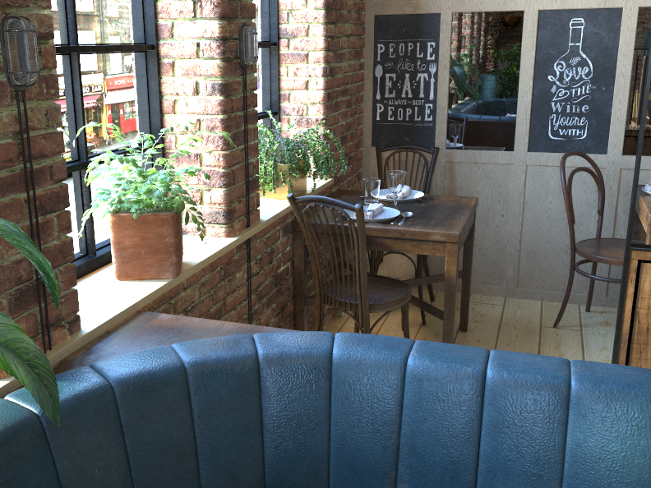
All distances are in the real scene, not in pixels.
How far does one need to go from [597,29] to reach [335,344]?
2.97 metres

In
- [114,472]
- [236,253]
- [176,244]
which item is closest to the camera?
[114,472]

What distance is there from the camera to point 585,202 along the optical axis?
418 cm

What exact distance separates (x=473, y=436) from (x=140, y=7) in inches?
70.1

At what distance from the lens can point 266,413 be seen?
1.65 meters

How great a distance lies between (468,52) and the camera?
13.6 ft

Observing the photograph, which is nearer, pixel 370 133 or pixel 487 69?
pixel 487 69

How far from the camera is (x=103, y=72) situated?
2.27 m

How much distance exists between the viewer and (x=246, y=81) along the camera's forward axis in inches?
103

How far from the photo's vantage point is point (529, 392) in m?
1.55

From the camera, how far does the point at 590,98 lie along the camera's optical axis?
13.2 feet

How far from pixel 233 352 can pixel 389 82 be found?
2.98 metres

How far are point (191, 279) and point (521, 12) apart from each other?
2630 millimetres

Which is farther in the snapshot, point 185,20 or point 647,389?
point 185,20

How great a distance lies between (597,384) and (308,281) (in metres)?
2.17

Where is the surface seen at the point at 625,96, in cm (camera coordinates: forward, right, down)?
(398, 159, -79)

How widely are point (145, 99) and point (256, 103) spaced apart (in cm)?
44

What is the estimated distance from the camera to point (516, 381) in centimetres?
157

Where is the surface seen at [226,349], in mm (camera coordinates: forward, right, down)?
(1667, -229, 245)

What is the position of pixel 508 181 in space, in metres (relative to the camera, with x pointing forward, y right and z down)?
(4.27, 1.05, -0.36)

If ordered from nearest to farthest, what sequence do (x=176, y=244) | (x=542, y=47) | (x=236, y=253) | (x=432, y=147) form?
(x=176, y=244), (x=236, y=253), (x=542, y=47), (x=432, y=147)

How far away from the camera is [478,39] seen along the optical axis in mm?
4113
